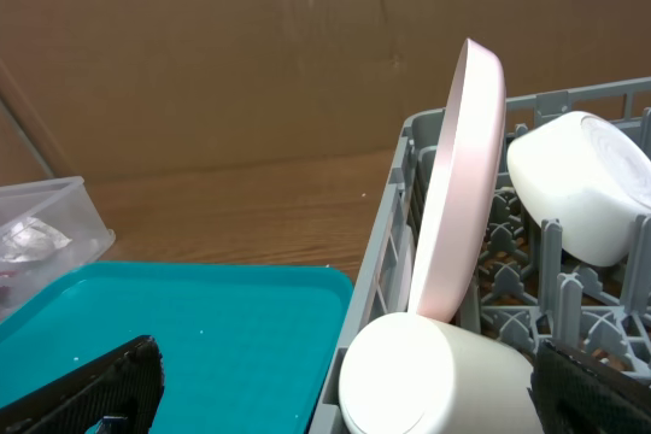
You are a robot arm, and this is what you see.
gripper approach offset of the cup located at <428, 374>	4.0 centimeters
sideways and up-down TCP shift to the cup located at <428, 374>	Right: 3.2 centimeters, down: 4.8 centimeters
